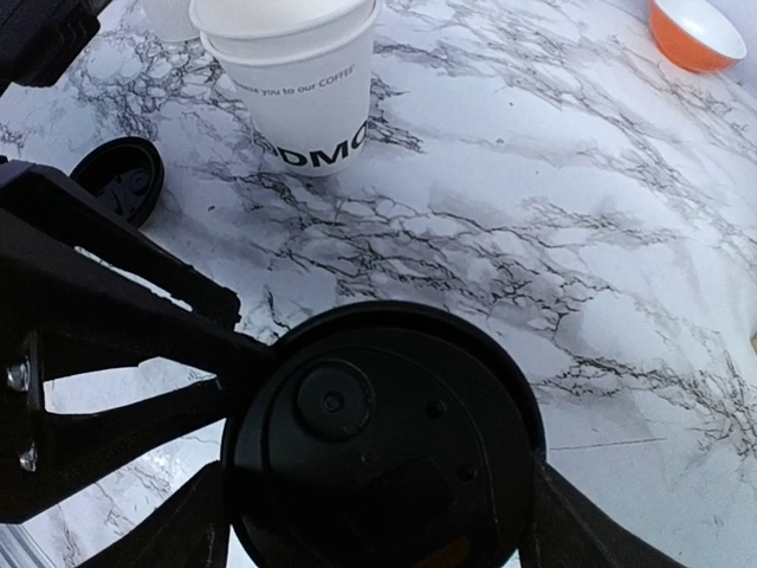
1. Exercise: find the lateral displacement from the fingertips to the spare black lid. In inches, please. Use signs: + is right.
-7
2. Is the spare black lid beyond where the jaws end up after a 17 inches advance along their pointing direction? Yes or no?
no
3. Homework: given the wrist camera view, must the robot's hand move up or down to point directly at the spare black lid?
up
